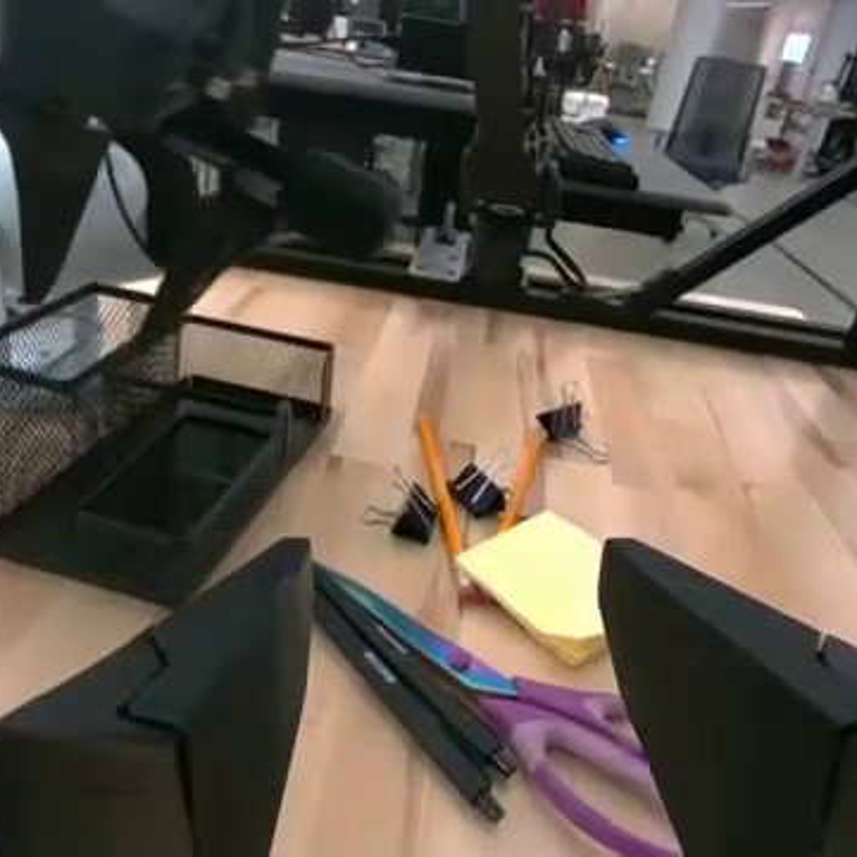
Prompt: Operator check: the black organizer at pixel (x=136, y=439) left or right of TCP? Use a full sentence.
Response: Horizontally, the black organizer is offset from the gripper to the left.

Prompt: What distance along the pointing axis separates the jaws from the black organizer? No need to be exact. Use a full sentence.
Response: The black organizer lies ahead of the gripper tips, along the gripper axis, by 311 millimeters.

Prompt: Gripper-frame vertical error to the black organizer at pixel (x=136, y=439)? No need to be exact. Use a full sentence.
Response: The up/down offset of the black organizer at pixel (x=136, y=439) from the tool axis, in the end effector's frame, is 95 millimeters down.

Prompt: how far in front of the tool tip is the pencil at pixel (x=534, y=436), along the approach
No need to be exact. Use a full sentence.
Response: The remaining forward travel before the fingers are even with the pencil at pixel (x=534, y=436) is 384 millimeters.

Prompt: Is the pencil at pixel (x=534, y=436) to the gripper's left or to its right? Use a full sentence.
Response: The side of the gripper that the pencil at pixel (x=534, y=436) is on is the right.

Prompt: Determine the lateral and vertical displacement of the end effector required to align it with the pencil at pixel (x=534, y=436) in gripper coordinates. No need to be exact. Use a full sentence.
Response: The alignment correction needed for the pencil at pixel (x=534, y=436) in gripper coordinates is 84 millimeters right and 120 millimeters down.

